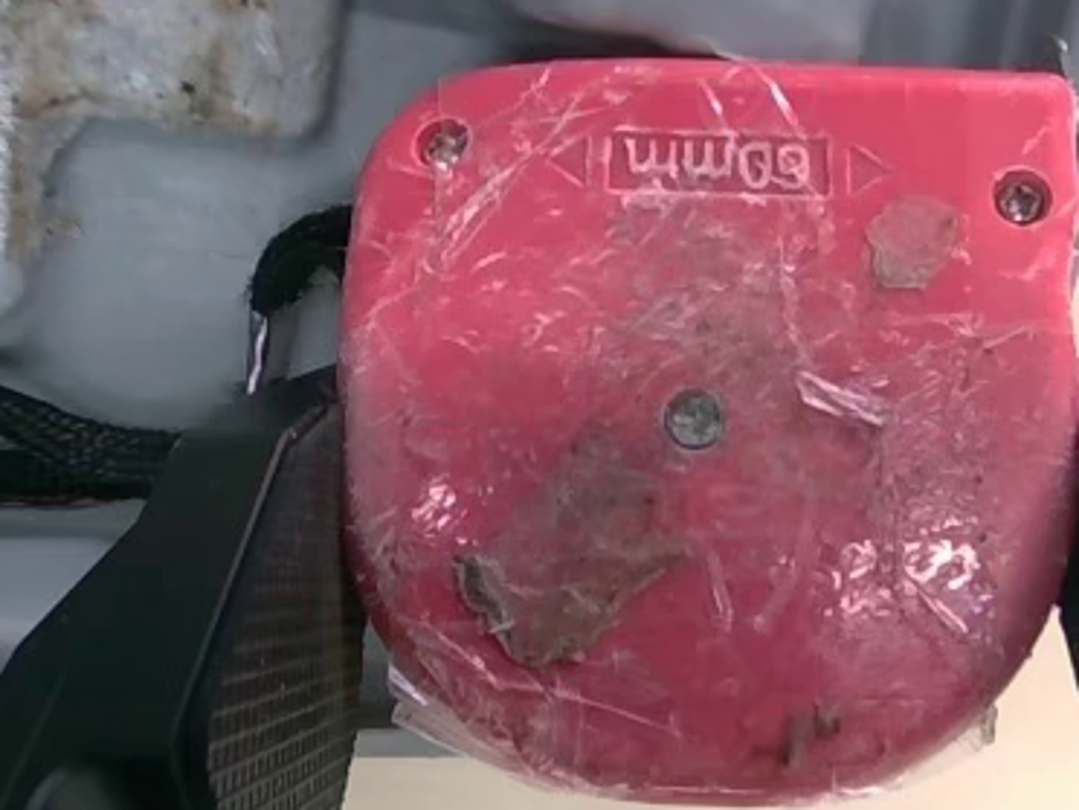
> I'd like to know the width of the red tape measure at pixel (714, 451). Roughly is fine. Spell it out.
fifty-six millimetres
> If I'm looking through this camera, how far away is the red tape measure at pixel (714, 451)? Roughly is fine. Spell it out.
eighty-five millimetres
